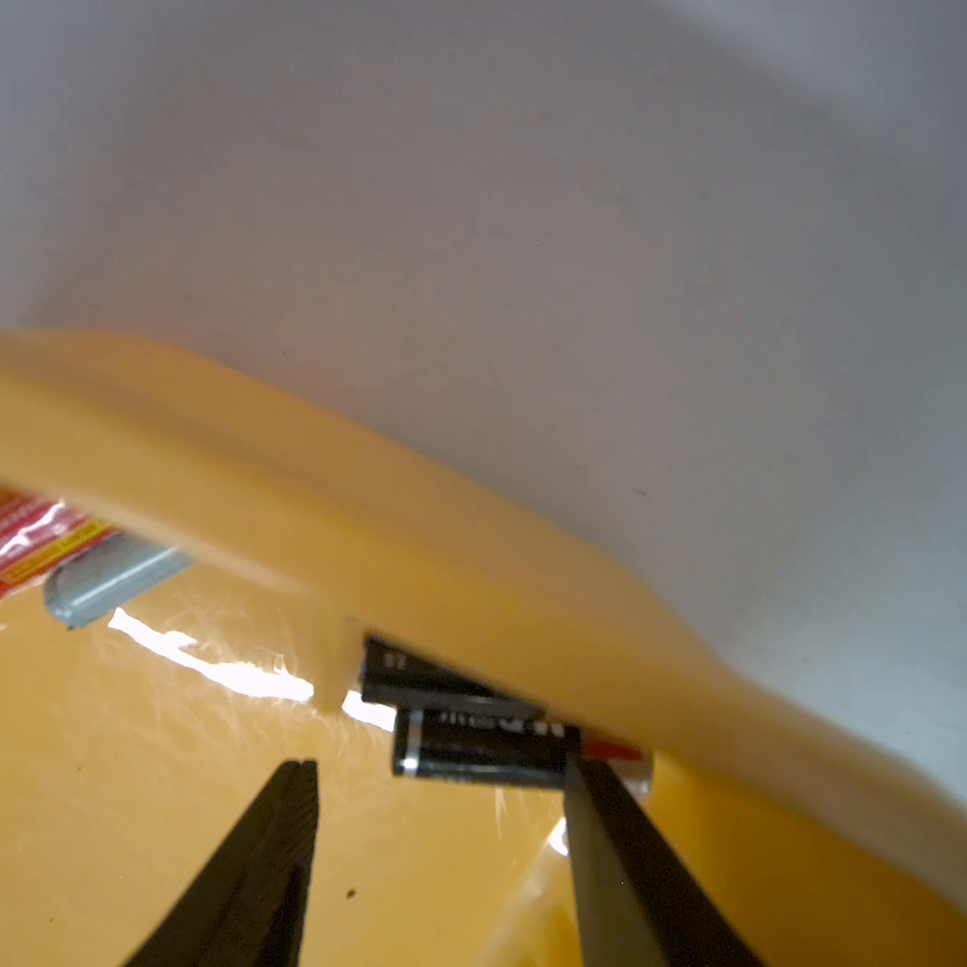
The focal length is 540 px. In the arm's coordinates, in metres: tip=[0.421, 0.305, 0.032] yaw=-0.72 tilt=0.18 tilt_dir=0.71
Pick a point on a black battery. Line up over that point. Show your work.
Black battery: pixel (479, 747)
Going straight down, the gripper lands at: (437, 789)
Offset right in the image ≈ 0.008 m
Offset up in the image ≈ 0.008 m
Image right, in the arm's axes = (cos(yaw), sin(yaw)) = (cos(-0.72), sin(-0.72)) = (0.752, -0.659)
Image up, in the arm's axes = (-sin(yaw), cos(yaw)) = (0.659, 0.752)
Move = offset right × image right + offset up × image up = 0.008 × (0.752, -0.659) + 0.008 × (0.659, 0.752) = (0.011, 0.001) m
New position = tip + move = (0.421, 0.305) + (0.011, 0.001) = (0.432, 0.306) m
Distance to move = √(0.011² + 0.001²) = 0.011 m
Lined up before the move (within 0.02 m)? 0.011 < 0.02, so yes
